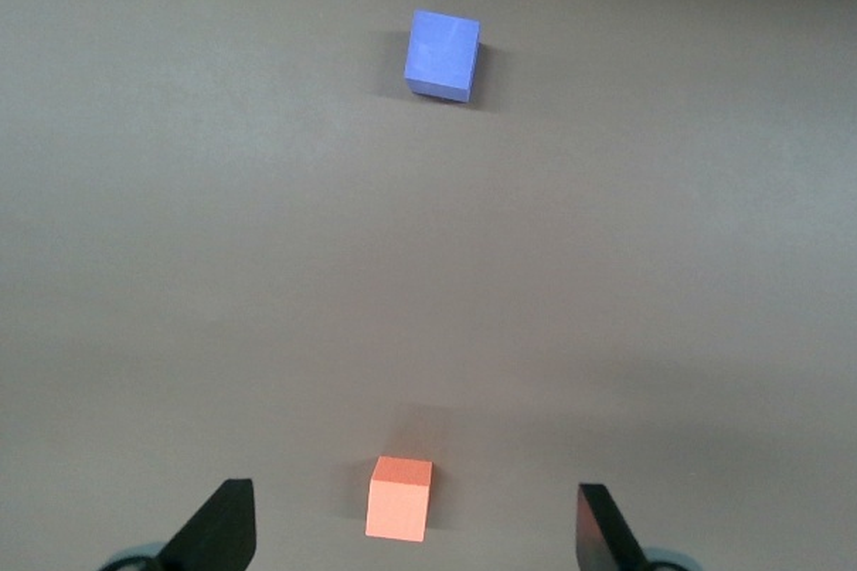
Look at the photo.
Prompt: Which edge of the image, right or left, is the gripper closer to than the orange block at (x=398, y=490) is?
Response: right

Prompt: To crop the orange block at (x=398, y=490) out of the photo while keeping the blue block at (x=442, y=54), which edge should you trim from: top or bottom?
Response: bottom

